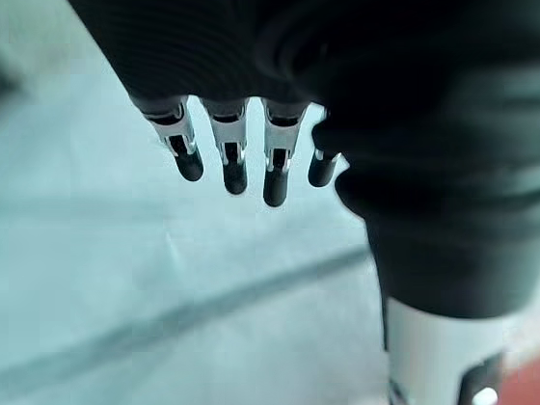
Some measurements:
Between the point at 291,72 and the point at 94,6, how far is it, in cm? 4 centimetres
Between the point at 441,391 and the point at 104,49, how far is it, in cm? 12 centimetres
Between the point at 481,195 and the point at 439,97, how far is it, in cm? 2 centimetres
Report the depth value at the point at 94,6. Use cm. 7 centimetres
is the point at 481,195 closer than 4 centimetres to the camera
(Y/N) N
